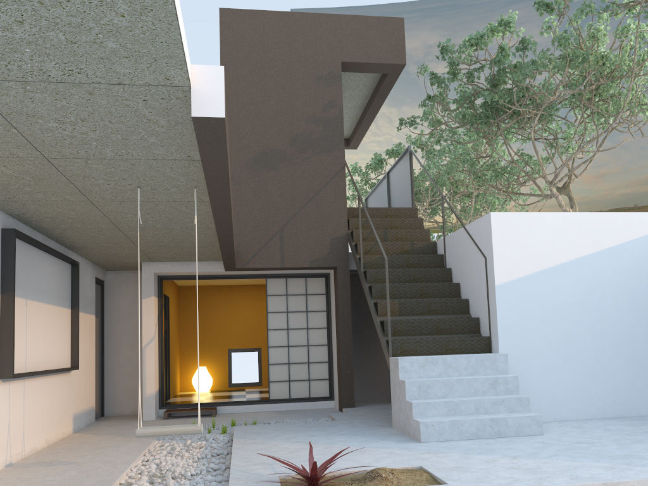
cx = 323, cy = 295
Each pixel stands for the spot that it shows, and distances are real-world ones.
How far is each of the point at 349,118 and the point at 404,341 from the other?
6157 millimetres

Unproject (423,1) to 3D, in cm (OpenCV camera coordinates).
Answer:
(371, -1102, 2092)

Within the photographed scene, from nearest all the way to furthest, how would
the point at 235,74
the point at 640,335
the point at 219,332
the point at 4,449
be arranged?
1. the point at 4,449
2. the point at 640,335
3. the point at 235,74
4. the point at 219,332

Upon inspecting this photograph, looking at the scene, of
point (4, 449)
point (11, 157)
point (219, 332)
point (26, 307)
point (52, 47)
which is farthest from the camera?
point (219, 332)

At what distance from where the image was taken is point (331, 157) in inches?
316

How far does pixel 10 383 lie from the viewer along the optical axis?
4.90m

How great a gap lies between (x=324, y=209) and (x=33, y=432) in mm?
4583

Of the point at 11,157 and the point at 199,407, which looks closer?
the point at 11,157

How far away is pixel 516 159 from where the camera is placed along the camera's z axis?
1478 cm

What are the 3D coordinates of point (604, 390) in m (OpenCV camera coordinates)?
(3.01, 1.02, 6.01)

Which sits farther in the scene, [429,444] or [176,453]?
[176,453]

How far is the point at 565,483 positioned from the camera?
338 cm

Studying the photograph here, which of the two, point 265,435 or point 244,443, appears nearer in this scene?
point 244,443

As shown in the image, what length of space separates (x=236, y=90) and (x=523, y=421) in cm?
582

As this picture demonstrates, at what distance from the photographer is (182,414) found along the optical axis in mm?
8056

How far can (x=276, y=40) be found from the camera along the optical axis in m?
8.07

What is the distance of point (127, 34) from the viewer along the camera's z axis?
219 cm

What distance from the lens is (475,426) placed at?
4987 millimetres

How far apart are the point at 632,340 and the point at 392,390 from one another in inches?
108

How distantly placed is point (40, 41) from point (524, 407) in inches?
188

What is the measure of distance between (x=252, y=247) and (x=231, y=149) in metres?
1.41

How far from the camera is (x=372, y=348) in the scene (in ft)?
27.2

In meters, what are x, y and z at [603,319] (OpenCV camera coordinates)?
(3.05, 0.26, 6.09)
